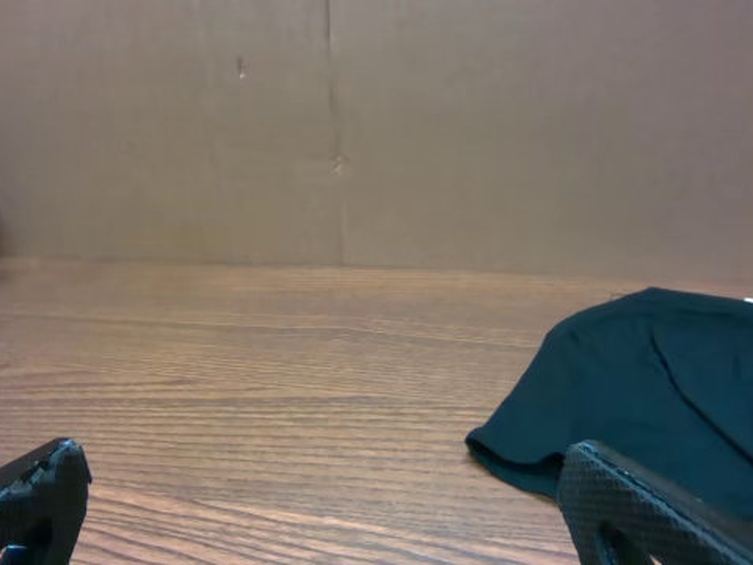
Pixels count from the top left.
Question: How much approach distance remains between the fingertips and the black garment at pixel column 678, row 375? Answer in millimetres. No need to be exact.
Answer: Something like 260 mm.

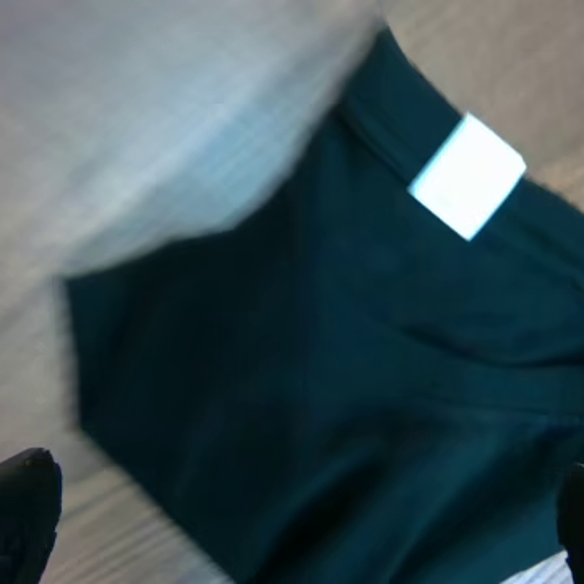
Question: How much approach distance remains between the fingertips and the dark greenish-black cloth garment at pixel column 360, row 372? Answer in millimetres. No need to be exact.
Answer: Something like 148 mm.

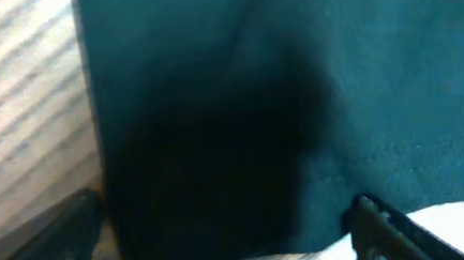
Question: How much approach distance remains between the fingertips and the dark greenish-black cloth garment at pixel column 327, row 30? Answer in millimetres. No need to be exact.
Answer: Something like 27 mm.

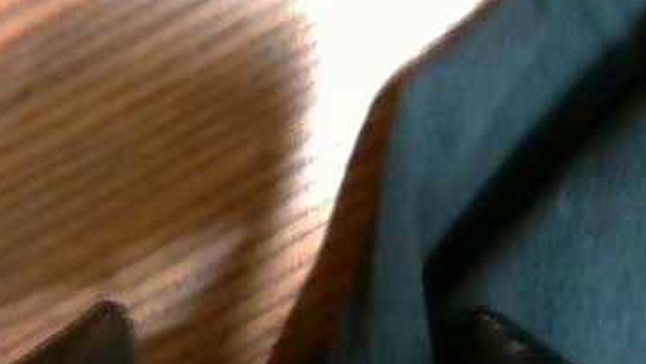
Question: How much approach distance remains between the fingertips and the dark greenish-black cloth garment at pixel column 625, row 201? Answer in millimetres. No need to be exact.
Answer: Something like 16 mm.

